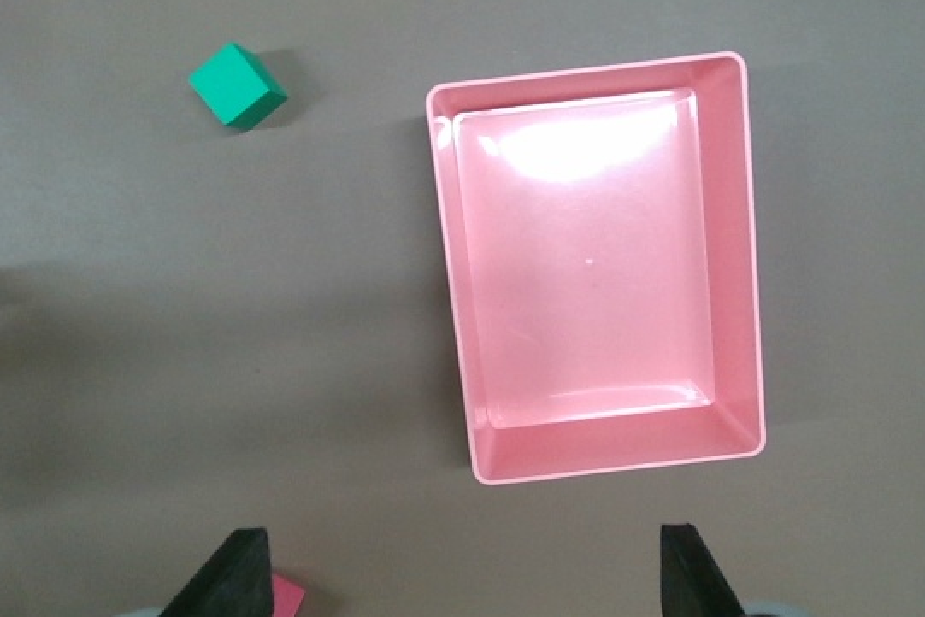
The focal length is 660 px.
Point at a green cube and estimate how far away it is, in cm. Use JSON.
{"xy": [235, 82], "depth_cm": 53.8}
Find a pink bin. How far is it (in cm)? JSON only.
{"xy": [595, 188], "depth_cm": 60.2}
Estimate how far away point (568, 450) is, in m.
0.581
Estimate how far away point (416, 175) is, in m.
0.600
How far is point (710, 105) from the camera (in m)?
0.558
